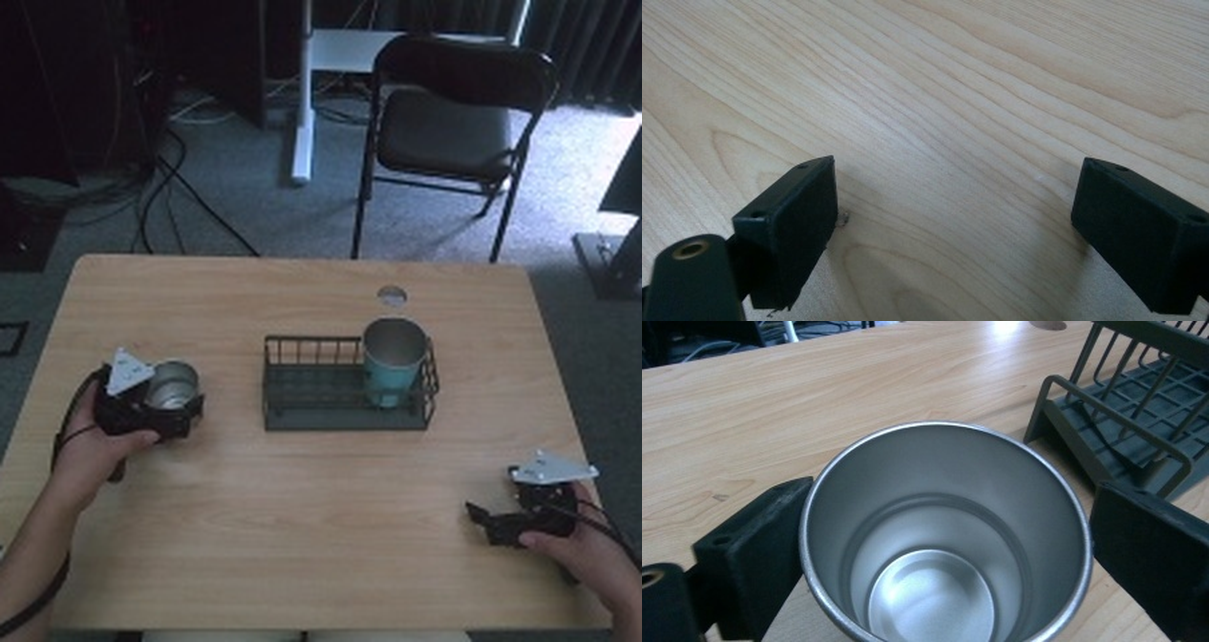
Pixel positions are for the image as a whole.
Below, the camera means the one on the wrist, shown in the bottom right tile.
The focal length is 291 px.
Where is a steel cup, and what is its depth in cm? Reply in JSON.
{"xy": [943, 535], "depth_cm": 13.0}
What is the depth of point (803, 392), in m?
0.264
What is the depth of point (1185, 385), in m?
0.204
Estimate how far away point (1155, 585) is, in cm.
6.7
